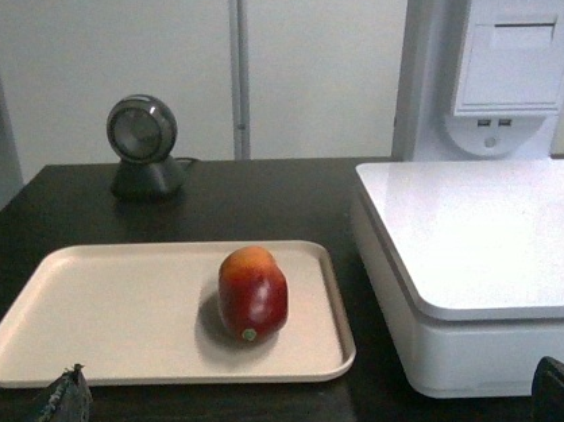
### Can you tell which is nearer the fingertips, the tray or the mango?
closer: the mango

